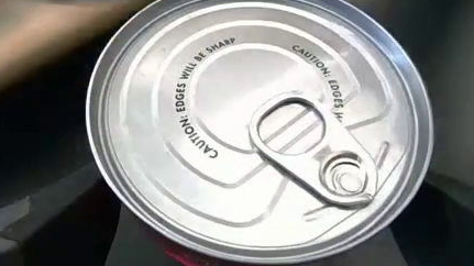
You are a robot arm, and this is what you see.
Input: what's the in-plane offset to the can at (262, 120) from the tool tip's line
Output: 0 mm to the right / 23 mm up
